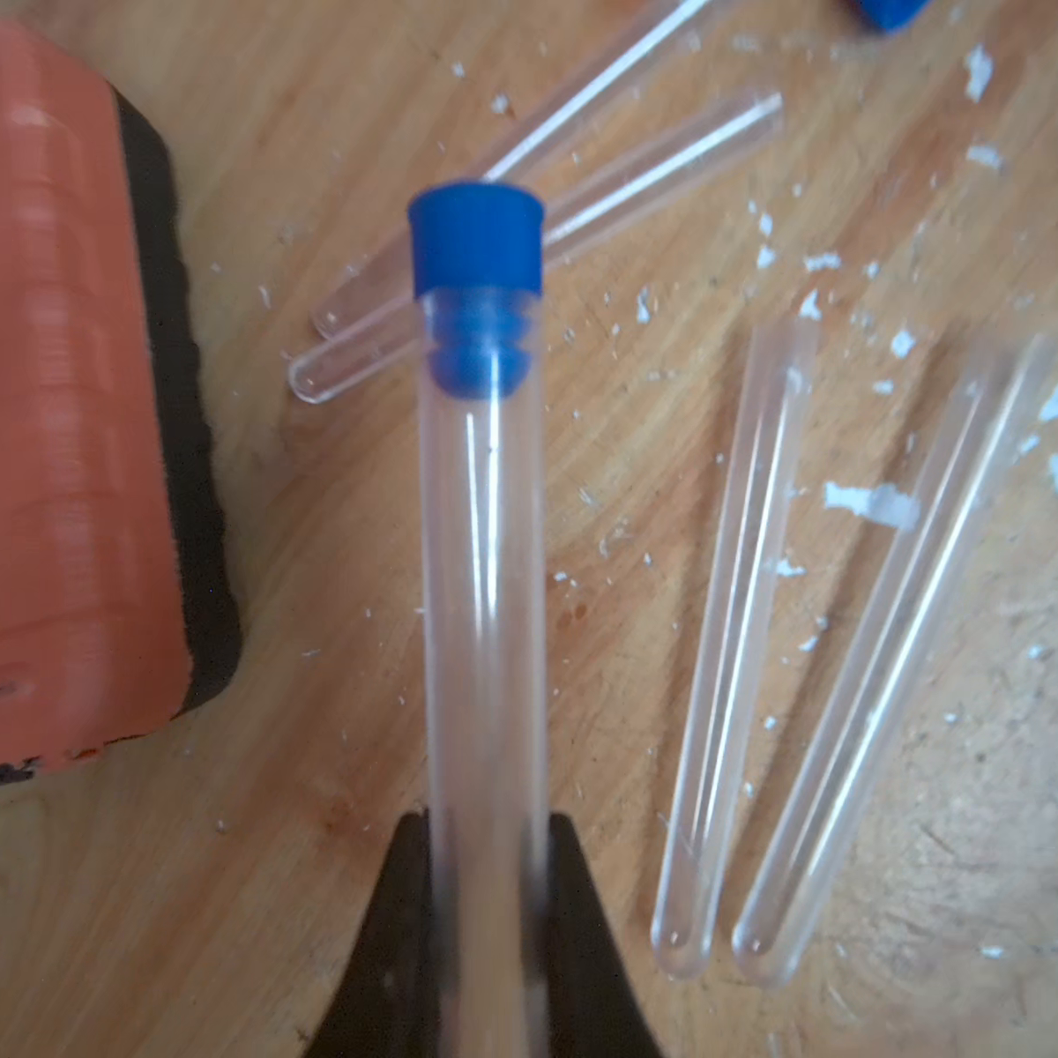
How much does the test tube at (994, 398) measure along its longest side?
154 millimetres.
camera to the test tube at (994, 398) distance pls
140 millimetres.
